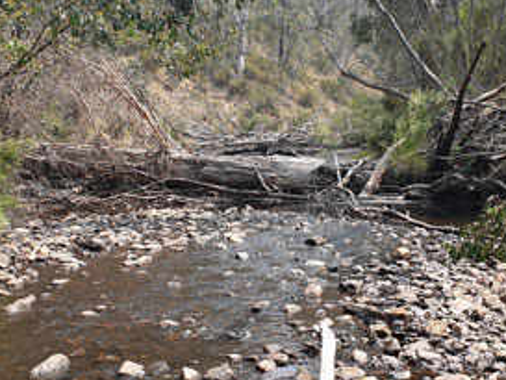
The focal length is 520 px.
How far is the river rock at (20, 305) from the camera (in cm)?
411.1
